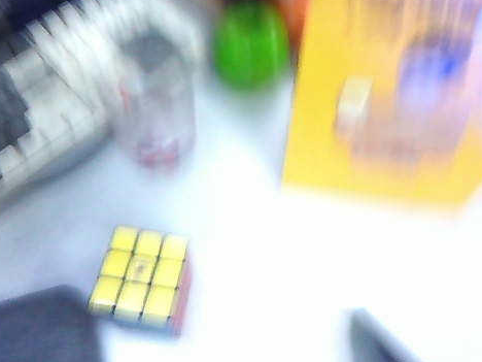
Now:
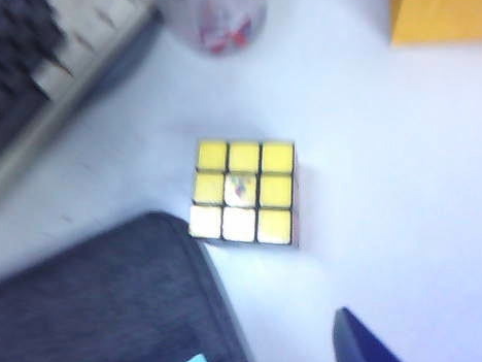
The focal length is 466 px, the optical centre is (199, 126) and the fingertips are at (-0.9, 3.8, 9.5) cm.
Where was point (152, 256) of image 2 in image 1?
[54, 325]
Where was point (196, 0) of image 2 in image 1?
[140, 120]
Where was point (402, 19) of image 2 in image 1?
[286, 166]
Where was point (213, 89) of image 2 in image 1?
[140, 193]
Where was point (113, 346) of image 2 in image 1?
out of view
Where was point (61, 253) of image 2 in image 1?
out of view
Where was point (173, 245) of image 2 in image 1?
[73, 319]
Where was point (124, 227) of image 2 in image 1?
[32, 300]
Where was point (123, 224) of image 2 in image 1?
[32, 297]
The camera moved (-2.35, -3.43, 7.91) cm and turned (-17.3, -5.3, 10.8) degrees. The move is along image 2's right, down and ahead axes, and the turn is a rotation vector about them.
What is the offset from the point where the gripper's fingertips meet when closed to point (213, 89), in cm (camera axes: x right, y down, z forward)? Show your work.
In image 1: (140, 193)
Lens distortion: small
Without the rotation = (140, 193) rotated by (17.3, 5.3, -10.8) degrees = (184, 58)
Parallax in y = 58 − 89 = -31 px
Pixels from centre = 58 − 126 = -68 px
Depth = (focal length × move down − pixels from centre × move ahead) ÷ parallax = (466 × (-3.43) − (-68) × 7.91) ÷ (-31) = (-1598.38 − (-537.88)) ÷ (-31) = -1060.5 ÷ (-31) = 34.2 cm
Right of the camera = (x − centre x) × depth ÷ focal length = (213 − 199) × 34.2 ÷ 466 = 1.0 cm
Down from the camera = (y − centre y) × depth ÷ focal length = (89 − 126) × 34.2 ÷ 466 = -2.7 cm
Offset = (right, down, depth) − fingertips = (1.0, -2.7, 34.2) − (-0.9, 3.8, 9.5) = (1.9, -6.5, 24.7) cm
Between the fingers? no
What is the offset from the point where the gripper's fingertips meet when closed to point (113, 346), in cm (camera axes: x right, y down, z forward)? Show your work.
In image 1: out of view, so can't triangulate
Depth by eye ≈ 28.8 cm
Right of the camera ≈ -5.2 cm
Down from the camera ≈ 13.5 cm
Offset = (right, down, depth) − fingertips = (-5.2, 13.5, 28.8) − (-0.9, 3.8, 9.5) = (-4.3, 9.7, 19.3) cm
Between the fingers? no
